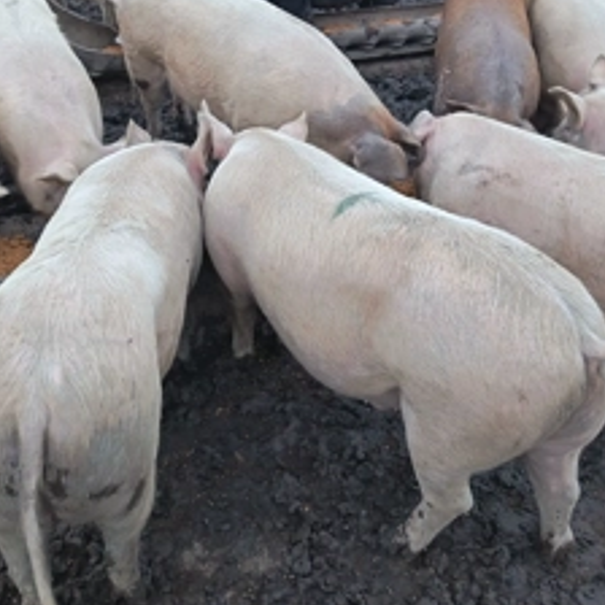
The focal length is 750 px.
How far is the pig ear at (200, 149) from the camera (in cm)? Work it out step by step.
Edges: (201, 109), (200, 189)
Real span ≈ 23.2 cm
Span in pixels = √((201 - 200)² + (189 - 109)²) = 80 px
Depth = focal length · real span / span in pixels = 750 · 23.2 / 80 = 217.5 cm
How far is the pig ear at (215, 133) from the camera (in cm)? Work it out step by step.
Edges: (203, 99), (224, 158)
Real span ≈ 18.1 cm
Span in pixels = √((224 - 203)² + (158 - 99)²) = 63 px
Depth = focal length · real span / span in pixels = 750 · 18.1 / 63 = 215.5 cm
